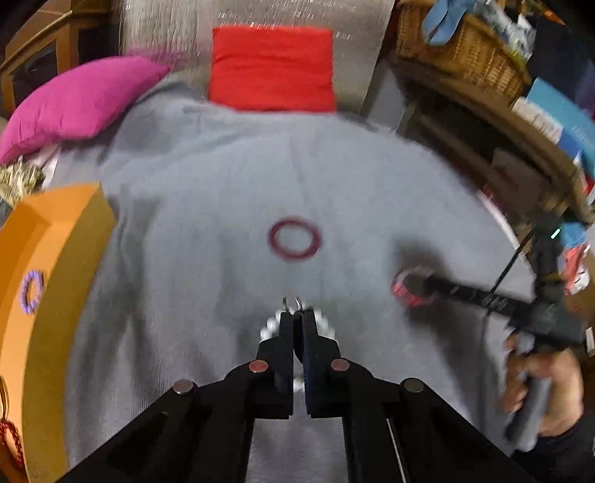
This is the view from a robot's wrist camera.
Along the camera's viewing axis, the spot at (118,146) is 13.3 inches out.
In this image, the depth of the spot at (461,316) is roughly 8.7 inches.
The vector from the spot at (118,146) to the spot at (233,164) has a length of 9.9 inches.
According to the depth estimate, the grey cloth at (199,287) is 8.1 inches from the camera.
